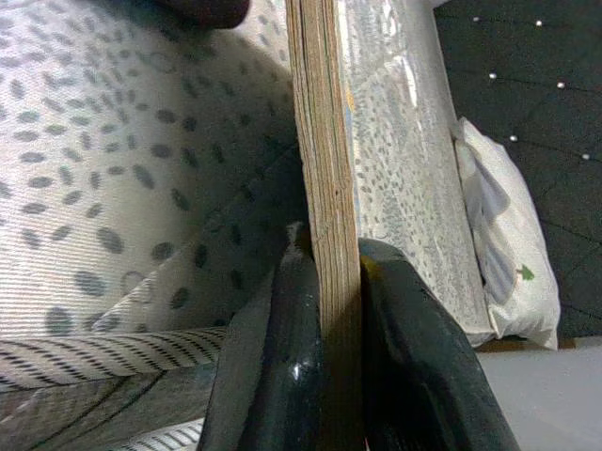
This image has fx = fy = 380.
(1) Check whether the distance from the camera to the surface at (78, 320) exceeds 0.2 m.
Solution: no
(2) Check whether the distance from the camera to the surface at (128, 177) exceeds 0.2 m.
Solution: no
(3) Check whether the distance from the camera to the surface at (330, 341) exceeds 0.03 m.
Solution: yes
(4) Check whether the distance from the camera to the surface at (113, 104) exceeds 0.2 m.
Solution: no
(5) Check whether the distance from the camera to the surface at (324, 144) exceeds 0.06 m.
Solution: yes
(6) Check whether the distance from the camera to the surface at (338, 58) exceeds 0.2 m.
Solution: no
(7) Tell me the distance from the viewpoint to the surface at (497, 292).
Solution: The camera's distance to the surface at (497, 292) comes out to 0.843 m.
